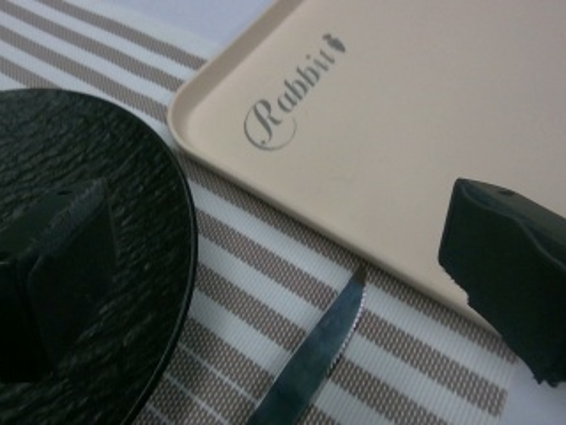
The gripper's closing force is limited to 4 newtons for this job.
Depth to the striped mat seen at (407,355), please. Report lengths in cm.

16.0cm

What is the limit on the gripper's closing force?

The closing force is limited to 4 newtons.

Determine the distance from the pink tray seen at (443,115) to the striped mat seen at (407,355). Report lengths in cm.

13.3cm

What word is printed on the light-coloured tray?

Rabbit

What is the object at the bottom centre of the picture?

It is a knife with a metal blade.

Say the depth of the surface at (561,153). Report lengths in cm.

20.8cm

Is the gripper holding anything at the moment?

No, the gripper's jaws are open and there is nothing held between them.

